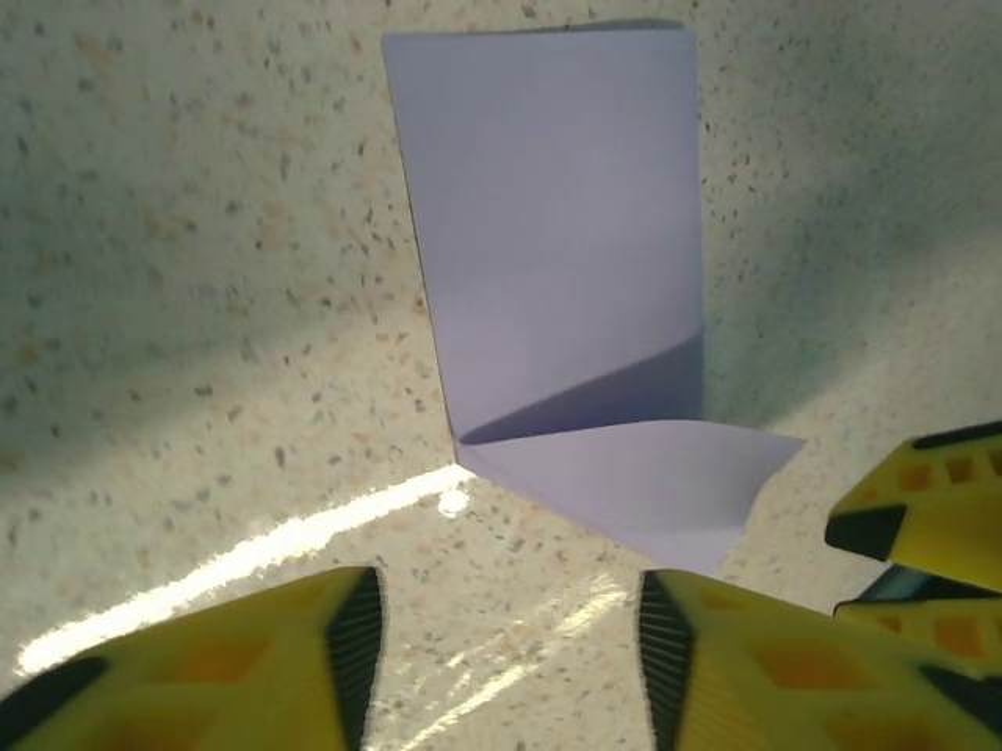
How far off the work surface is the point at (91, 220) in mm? It's 0 millimeters up.
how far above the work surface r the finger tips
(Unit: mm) I'd estimate 65 millimeters.
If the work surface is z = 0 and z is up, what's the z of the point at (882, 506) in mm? Its height is 58 millimeters.
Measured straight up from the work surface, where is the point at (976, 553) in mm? It's 77 millimeters up.
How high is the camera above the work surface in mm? The camera is at 133 millimeters.
